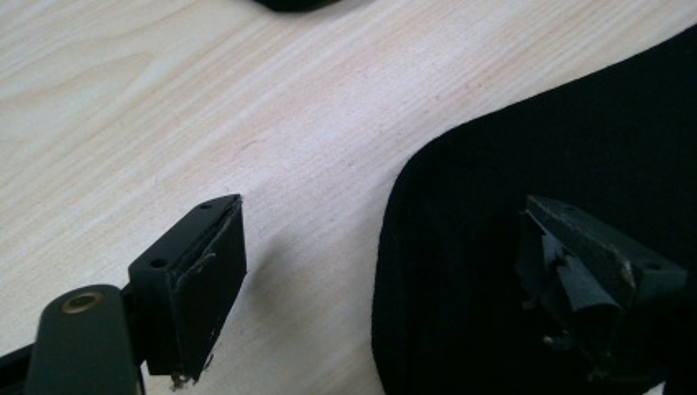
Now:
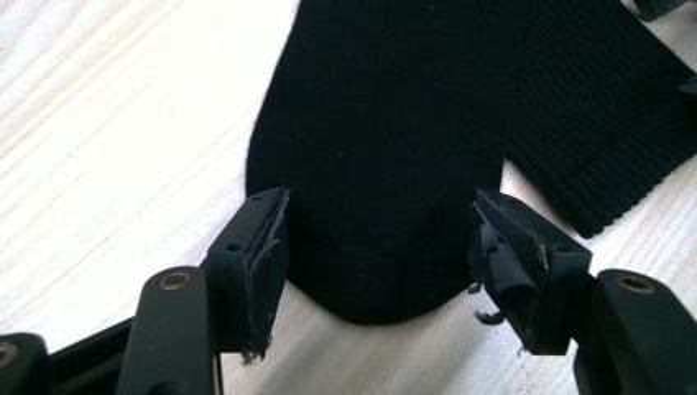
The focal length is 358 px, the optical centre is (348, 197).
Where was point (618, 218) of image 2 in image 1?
out of view
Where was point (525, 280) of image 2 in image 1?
on the gripper
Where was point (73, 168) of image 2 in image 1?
out of view
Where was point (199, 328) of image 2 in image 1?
on the gripper
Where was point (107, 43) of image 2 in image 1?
out of view
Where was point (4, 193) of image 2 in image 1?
out of view
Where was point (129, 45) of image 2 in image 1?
out of view
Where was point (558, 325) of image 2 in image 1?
on the gripper
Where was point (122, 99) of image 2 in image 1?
out of view
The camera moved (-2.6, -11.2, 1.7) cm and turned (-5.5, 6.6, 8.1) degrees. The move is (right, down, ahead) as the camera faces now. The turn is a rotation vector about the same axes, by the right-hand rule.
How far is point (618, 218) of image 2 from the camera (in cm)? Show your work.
In image 1: out of view, so can't triangulate
Depth ≈ 11.8 cm
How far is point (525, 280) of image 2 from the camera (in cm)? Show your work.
In image 1: it moves with the camera, so can't triangulate
Depth ≈ 7.0 cm
